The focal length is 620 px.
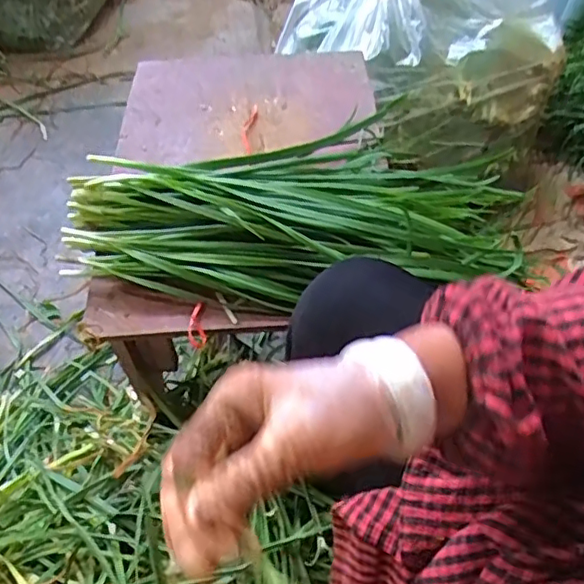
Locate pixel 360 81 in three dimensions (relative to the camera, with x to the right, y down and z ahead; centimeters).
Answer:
(9.0, -27.6, 81.1)

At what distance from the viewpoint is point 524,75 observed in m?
1.024

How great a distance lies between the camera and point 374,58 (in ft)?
3.063

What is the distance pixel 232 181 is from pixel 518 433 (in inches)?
16.14

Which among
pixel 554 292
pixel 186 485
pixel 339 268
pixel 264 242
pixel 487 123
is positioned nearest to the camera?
pixel 186 485

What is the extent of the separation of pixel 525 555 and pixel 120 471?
0.448 meters

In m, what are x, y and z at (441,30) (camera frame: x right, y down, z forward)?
(0.230, -0.402, 0.951)

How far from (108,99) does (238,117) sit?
616 mm

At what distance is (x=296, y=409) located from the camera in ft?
0.949

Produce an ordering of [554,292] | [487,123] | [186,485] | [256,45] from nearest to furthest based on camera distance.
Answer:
[186,485], [554,292], [487,123], [256,45]

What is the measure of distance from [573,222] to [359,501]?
2.727 ft

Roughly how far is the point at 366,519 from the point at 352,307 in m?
0.154

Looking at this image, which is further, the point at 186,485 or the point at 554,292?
the point at 554,292

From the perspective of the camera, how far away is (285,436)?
0.928 feet

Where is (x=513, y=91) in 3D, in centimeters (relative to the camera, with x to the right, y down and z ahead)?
(37.1, -33.5, 103.6)

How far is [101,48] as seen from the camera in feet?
4.408

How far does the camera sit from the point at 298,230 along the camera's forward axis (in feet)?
1.940

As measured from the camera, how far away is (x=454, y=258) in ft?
1.992

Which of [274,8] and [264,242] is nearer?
[264,242]

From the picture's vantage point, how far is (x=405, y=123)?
96.6 cm

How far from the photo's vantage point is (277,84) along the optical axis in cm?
79.3

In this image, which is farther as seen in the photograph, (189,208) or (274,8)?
(274,8)

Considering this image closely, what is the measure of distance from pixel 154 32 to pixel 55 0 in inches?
8.19
